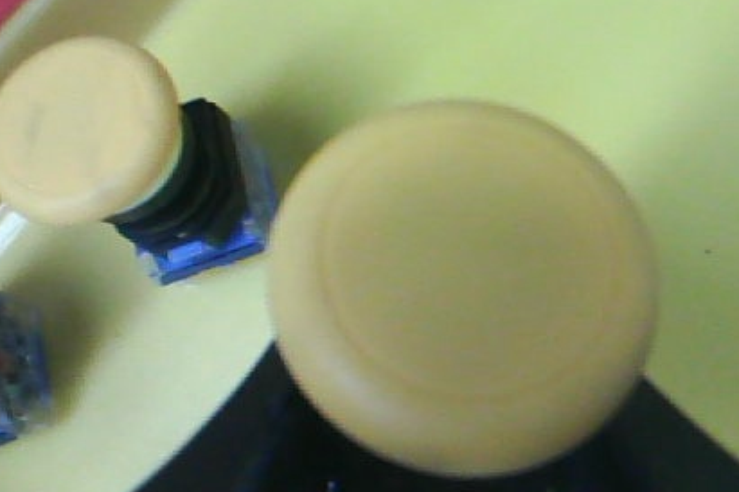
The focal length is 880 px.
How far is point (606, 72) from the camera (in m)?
0.233
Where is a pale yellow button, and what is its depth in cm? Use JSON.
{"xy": [461, 266], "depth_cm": 7.8}
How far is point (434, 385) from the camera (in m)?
0.074
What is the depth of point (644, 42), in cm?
23.4
